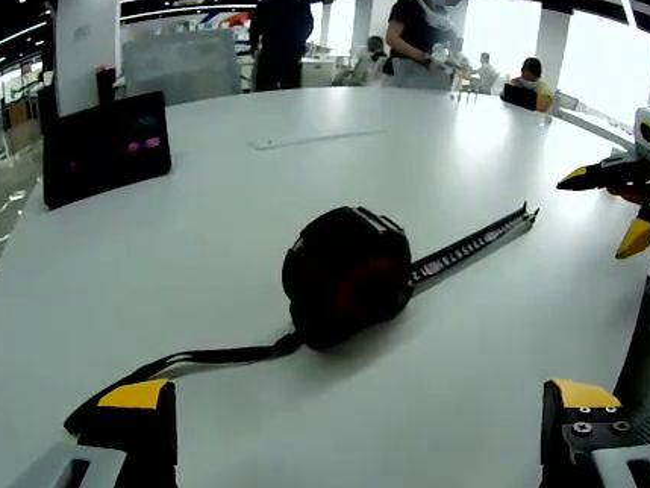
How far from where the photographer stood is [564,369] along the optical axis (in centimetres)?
18.8

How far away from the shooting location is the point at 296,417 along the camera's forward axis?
17.7 cm

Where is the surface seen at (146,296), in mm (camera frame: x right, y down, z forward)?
(-163, 47, 256)

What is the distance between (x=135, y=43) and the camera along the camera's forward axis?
2.741 ft

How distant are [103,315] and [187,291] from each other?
87mm

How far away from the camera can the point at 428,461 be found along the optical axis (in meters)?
0.151

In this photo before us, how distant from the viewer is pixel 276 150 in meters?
0.554

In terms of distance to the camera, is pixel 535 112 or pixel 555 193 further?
pixel 535 112

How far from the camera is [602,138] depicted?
3.939 feet

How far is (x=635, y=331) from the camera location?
0.202 meters

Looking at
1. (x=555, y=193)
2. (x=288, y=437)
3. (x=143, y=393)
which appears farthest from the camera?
(x=555, y=193)

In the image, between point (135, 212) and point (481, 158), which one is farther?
point (481, 158)

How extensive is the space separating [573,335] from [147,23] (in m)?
6.925

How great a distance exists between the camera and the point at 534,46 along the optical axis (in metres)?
3.609

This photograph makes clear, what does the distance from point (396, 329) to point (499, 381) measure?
89 mm

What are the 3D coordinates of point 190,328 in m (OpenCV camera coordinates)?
(-0.107, 0.065, 0.231)

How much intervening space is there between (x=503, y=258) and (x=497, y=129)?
0.762 m

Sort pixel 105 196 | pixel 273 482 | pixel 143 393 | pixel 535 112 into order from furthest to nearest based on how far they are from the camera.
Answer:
pixel 535 112
pixel 105 196
pixel 273 482
pixel 143 393

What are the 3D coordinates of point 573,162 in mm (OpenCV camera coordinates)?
(685, -229, 675)

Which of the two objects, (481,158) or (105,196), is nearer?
(105,196)

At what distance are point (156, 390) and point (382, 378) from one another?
5.96 inches

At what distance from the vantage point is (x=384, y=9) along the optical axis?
478.0 centimetres

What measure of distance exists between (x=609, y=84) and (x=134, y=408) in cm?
552.6
